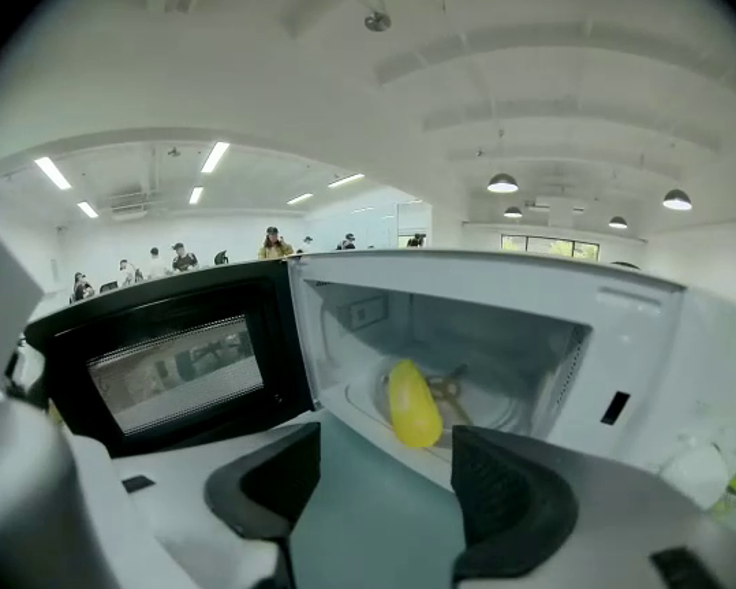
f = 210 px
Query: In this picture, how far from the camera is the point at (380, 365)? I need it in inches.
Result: It's 13.5 inches away.
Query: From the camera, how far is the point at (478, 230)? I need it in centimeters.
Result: The depth is 547.8 centimeters.
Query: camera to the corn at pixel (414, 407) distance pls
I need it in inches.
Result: The corn at pixel (414, 407) sits about 6.9 inches away.
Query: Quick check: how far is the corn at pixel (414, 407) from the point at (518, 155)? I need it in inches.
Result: It's about 190.8 inches.
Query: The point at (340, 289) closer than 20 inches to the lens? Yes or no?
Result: yes
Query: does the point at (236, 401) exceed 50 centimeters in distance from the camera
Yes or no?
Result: no
